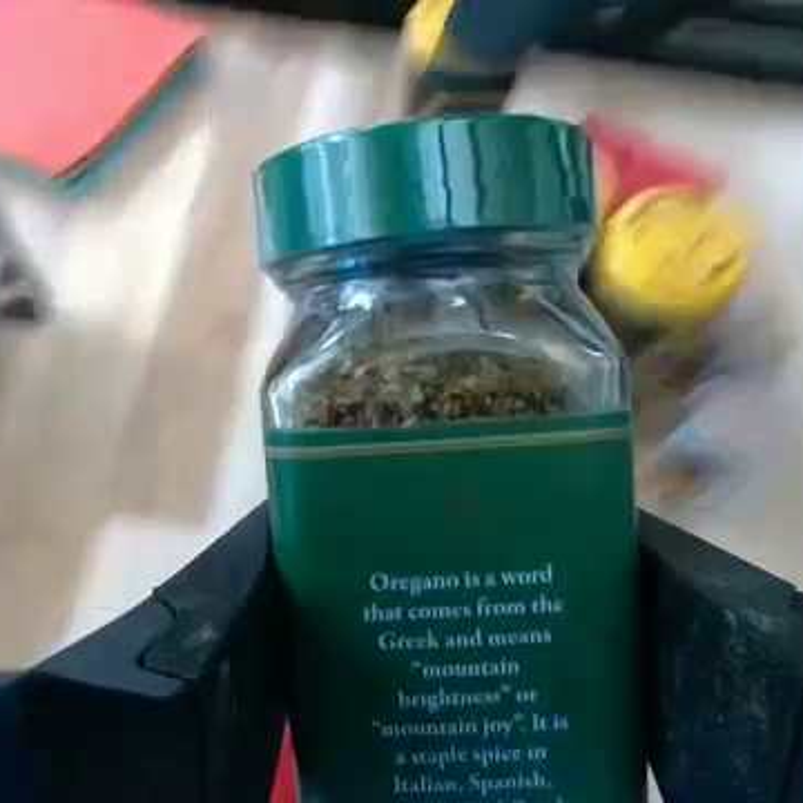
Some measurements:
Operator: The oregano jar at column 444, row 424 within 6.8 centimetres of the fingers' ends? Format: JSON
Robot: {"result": true}
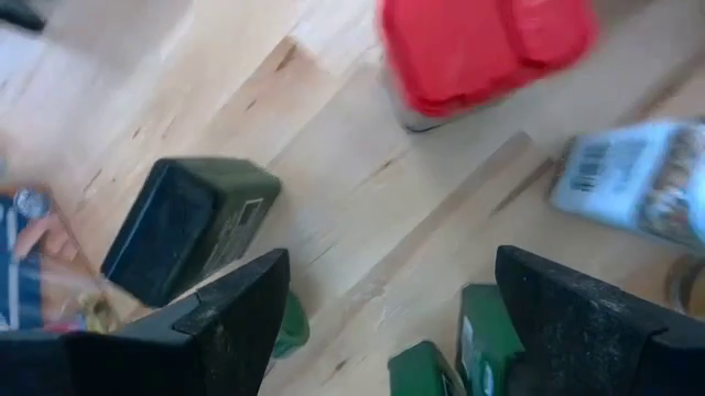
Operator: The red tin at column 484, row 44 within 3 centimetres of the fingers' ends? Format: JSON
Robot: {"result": false}
